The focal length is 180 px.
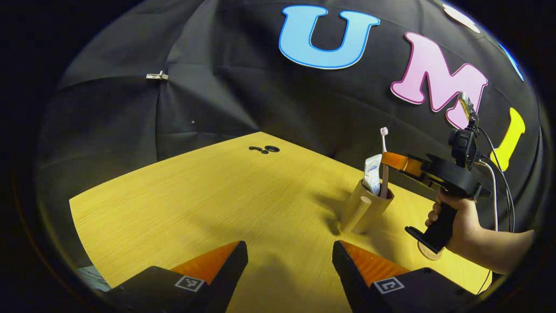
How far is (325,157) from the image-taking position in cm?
59.6

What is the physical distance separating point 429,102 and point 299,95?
43.5 cm

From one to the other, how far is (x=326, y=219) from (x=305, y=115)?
0.412 metres

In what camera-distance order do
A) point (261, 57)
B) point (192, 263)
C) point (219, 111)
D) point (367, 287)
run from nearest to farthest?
point (367, 287) → point (192, 263) → point (261, 57) → point (219, 111)

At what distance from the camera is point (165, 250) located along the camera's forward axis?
0.157 m

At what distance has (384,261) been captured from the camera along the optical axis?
0.083 m

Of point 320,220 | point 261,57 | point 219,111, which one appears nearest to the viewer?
point 320,220

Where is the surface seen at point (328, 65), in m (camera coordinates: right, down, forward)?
(0.148, -0.326, 0.452)

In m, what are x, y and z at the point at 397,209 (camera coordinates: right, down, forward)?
(0.312, 0.154, 0.354)

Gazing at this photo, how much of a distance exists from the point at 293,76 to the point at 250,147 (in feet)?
1.002

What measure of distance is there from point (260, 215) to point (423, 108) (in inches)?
22.05

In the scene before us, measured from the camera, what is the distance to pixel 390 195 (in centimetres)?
25.6

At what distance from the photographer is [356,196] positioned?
10.21 inches

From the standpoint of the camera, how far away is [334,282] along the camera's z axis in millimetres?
164

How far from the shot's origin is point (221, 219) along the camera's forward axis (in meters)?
0.245

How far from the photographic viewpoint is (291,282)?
0.161 meters

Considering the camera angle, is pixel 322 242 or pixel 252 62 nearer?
pixel 322 242

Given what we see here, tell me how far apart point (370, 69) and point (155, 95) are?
2.430 ft

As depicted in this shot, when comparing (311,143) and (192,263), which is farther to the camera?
(311,143)

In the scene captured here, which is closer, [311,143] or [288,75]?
[288,75]

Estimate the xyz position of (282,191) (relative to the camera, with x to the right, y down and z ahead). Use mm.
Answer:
(9, 83, 351)

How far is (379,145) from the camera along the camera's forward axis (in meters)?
0.495

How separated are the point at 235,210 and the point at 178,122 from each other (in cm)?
51.0
